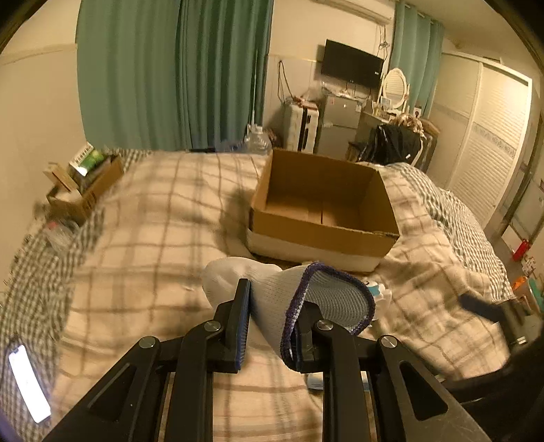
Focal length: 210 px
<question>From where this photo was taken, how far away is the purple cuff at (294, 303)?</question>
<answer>Looks like 8 centimetres.</answer>
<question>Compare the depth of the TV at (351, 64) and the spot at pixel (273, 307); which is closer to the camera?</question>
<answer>The spot at pixel (273, 307) is in front.</answer>
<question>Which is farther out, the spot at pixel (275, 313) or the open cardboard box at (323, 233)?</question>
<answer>The open cardboard box at (323, 233), by depth.</answer>
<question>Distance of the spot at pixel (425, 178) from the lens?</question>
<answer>The camera is 50 centimetres from the spot at pixel (425, 178).</answer>
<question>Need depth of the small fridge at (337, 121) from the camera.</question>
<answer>Somewhere near 187 centimetres.</answer>
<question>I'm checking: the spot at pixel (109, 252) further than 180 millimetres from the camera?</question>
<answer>yes</answer>
